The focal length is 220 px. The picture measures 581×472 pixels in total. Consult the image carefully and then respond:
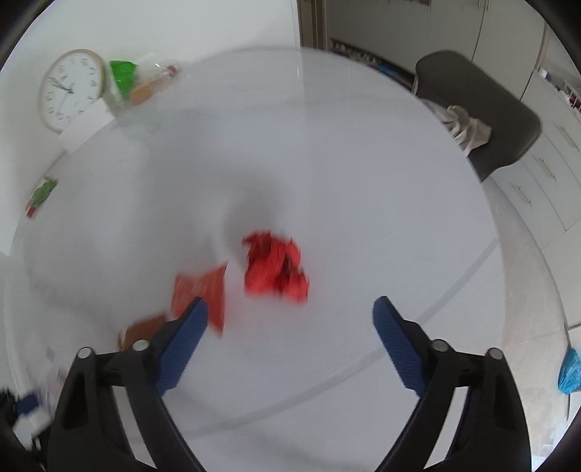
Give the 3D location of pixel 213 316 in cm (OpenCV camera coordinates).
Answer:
(-5.9, 5.9, 15.8)

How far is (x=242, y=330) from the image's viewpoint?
0.575 feet

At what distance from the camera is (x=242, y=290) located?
0.623 ft

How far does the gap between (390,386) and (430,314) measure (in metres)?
0.07

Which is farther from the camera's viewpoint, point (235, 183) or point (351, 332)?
point (235, 183)

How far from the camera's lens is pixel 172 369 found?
0.227 feet

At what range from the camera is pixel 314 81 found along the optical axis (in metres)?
0.34

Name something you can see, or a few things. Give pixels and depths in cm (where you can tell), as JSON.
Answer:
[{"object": "dark chair", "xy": [479, 109]}, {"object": "blue bag", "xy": [570, 370]}, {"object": "crumpled red paper ball", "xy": [276, 269], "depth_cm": 15.5}, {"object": "flat red wrapper", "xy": [199, 290], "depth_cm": 16.4}]

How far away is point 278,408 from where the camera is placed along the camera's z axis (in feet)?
0.47

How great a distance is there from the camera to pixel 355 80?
0.34 metres

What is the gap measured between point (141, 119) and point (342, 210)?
18.38 inches

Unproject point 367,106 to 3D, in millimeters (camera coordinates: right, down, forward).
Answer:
(124, -212, 296)

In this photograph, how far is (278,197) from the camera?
229 millimetres

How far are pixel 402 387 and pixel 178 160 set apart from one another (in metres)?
0.37

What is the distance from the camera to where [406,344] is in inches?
2.88

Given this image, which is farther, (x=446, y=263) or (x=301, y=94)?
(x=301, y=94)

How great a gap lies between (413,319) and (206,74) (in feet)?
2.05

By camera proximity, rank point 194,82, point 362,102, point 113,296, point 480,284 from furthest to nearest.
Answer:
point 194,82
point 362,102
point 113,296
point 480,284
